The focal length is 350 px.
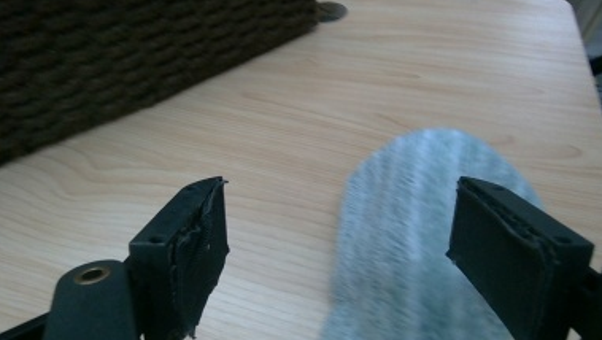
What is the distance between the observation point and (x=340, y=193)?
22.7 centimetres

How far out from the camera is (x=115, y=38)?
0.258m

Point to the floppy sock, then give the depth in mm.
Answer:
(416, 248), 140 mm

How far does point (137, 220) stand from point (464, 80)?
0.905ft

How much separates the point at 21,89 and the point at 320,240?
23.1cm

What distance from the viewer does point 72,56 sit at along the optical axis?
250mm

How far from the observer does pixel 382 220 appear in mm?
155

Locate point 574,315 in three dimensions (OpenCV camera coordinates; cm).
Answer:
(5.3, 2.8, 6.4)

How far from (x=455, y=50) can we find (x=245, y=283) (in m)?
0.278

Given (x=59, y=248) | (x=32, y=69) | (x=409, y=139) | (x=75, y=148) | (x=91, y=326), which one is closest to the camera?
(x=91, y=326)

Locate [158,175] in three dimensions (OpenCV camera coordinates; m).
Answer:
(-0.102, 0.004, 0.249)

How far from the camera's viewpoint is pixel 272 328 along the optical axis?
0.577 feet

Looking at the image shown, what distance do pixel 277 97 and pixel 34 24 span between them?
0.170 meters

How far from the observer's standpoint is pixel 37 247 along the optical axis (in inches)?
8.63

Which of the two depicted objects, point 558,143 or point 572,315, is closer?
point 572,315

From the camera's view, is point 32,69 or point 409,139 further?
point 32,69

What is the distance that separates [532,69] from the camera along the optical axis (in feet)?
0.959

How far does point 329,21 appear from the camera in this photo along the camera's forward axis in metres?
0.372
